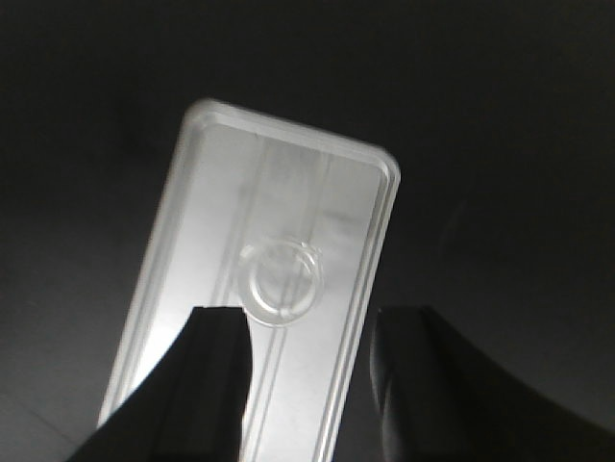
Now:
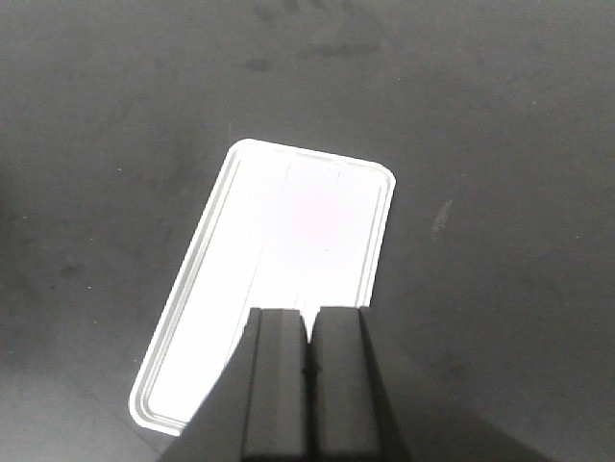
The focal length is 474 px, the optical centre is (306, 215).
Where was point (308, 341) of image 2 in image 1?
on the gripper
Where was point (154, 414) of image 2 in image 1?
hidden
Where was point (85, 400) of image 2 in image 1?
[45, 411]
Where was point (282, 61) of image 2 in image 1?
out of view
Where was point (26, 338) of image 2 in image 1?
out of view
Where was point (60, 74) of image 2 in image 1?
out of view
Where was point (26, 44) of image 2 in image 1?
out of view
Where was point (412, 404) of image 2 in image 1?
on the gripper
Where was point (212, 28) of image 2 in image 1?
out of view
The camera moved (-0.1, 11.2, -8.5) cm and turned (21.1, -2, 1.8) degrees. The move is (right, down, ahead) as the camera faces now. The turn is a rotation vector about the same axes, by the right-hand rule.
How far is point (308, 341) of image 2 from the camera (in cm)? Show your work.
Match in image 1: it moves with the camera, so can't triangulate
Estimated depth ≈ 9.6 cm
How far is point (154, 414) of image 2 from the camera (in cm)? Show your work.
Match in image 1: hidden, so can't triangulate
Estimated depth ≈ 33.1 cm
